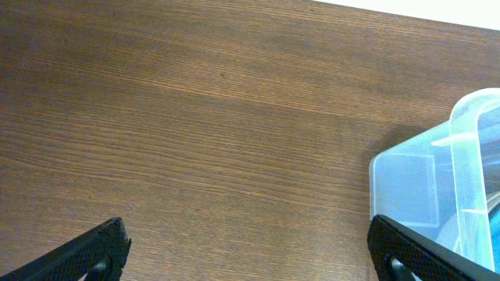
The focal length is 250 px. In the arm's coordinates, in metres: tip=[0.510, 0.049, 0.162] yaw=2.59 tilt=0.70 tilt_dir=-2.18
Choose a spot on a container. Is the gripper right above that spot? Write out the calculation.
Container: pixel (434, 175)
Going straight down, the gripper lands at: (241, 213)
Offset right in the image ~ 0.214 m
Offset up in the image ~ 0.042 m
Image right, in the arm's axes = (cos(yaw), sin(yaw)) = (cos(2.59), sin(2.59)) = (-0.852, 0.524)
Image up, in the arm's axes = (-sin(yaw), cos(yaw)) = (-0.524, -0.852)
Move = offset right * image right + offset up * image up = 0.214 * (-0.852, 0.524) + 0.042 * (-0.524, -0.852) = (-0.204, 0.076) m
New position = tip + move = (0.510, 0.049) + (-0.204, 0.076) = (0.306, 0.125) m
Length of the move = sqrt((-0.204)**2 + 0.076**2) = 0.218 m
Lined up (within 0.02 m)? 0.218 >= 0.02, so no
